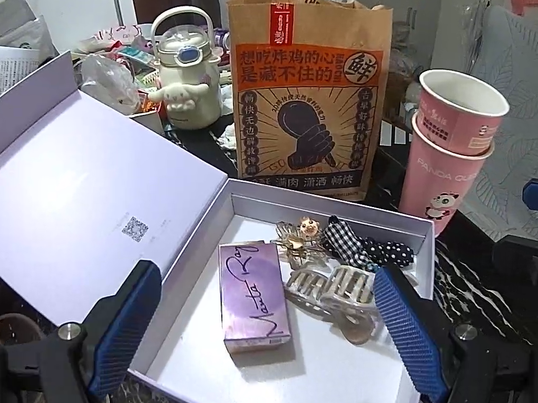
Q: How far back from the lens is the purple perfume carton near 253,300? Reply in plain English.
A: Measured from the camera, the purple perfume carton near 253,300 is 9.4 inches away.
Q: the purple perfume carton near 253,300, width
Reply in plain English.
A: The real-world width of the purple perfume carton near 253,300 is close to 1.9 inches.
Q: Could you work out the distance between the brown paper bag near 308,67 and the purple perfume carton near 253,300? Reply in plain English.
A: Measured point to point, the brown paper bag near 308,67 and the purple perfume carton near 253,300 are 8.1 inches apart.
